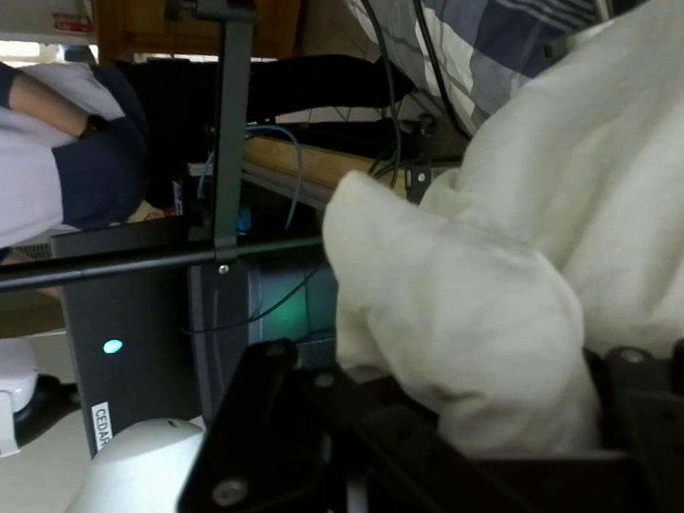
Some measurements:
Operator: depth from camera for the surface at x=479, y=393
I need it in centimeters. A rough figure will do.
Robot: ~10 cm
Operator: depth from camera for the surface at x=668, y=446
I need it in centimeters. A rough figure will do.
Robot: ~8 cm
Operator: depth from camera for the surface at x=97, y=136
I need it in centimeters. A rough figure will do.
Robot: ~113 cm
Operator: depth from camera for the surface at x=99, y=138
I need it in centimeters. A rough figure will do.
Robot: ~113 cm
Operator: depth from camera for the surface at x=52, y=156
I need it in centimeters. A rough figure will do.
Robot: ~110 cm
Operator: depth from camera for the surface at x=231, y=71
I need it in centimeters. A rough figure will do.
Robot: ~50 cm
